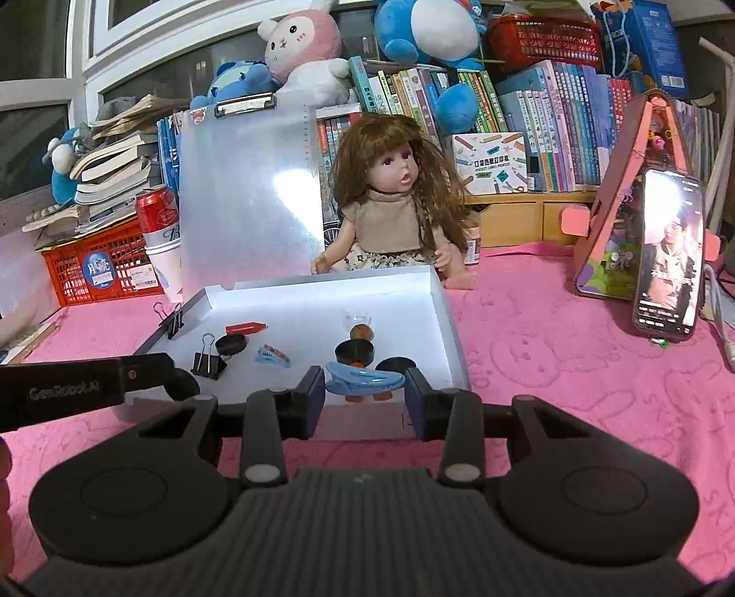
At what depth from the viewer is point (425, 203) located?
0.42 metres

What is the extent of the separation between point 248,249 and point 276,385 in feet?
0.84

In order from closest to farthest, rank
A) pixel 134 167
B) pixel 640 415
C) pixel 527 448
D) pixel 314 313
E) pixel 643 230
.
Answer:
pixel 527 448 < pixel 640 415 < pixel 643 230 < pixel 314 313 < pixel 134 167

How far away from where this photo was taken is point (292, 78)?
0.51 m

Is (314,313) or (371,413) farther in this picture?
(314,313)

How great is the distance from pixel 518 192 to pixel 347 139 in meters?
0.28

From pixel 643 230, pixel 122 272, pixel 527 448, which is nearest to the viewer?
pixel 527 448

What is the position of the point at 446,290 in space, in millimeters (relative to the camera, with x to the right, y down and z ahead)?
(102, -2, 410)

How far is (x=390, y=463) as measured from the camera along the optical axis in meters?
0.20

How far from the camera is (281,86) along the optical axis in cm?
56.1

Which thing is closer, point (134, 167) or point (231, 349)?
point (231, 349)

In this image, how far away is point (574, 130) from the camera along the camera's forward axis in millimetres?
458

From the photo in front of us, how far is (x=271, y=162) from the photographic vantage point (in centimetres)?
46.8

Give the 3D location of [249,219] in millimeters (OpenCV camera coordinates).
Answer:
(-164, -105, 470)

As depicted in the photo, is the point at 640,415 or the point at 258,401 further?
the point at 640,415

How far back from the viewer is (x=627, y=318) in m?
0.29

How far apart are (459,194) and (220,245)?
34.5 centimetres

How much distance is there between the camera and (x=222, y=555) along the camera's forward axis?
34mm

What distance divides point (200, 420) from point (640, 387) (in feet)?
0.98

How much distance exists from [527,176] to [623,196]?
0.21m

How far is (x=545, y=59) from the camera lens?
0.43 meters

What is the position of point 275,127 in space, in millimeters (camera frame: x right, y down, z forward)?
(-132, -248, 464)

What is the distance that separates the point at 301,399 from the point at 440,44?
1.911ft
